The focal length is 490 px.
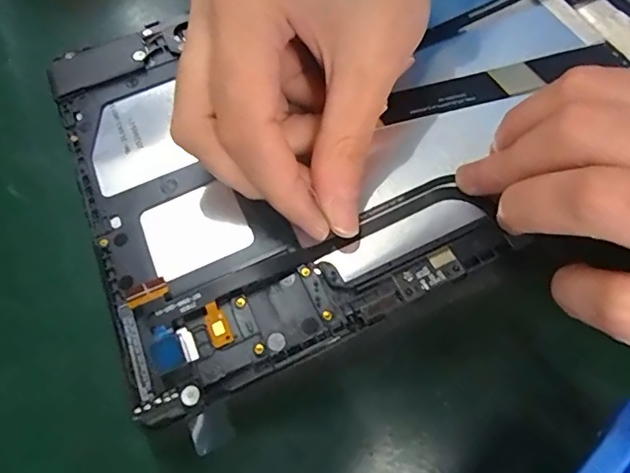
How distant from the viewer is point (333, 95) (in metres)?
0.15

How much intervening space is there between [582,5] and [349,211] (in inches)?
5.51

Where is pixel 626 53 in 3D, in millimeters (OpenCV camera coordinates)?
(119, -71, 185)

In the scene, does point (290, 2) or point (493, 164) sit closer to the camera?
point (290, 2)

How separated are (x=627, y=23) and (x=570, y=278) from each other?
12.7 cm

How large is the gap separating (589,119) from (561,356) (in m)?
0.09

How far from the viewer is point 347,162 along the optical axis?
0.15 metres

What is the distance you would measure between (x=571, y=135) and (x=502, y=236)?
0.04 meters

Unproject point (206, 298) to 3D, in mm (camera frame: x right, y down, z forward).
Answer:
(-33, 17, 150)

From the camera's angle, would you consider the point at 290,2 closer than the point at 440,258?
Yes

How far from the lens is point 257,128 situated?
13.4cm

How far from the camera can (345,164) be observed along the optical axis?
0.497ft

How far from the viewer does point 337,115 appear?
5.94 inches

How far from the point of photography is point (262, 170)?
0.14m

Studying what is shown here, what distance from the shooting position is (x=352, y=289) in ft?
0.50

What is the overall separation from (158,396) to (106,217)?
0.06 m

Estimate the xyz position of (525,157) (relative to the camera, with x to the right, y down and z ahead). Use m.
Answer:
(0.059, -0.023, 0.139)

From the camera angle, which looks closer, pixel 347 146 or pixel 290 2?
pixel 290 2

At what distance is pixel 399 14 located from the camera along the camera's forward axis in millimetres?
148

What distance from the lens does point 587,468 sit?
0.329ft

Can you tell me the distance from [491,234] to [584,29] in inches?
4.10
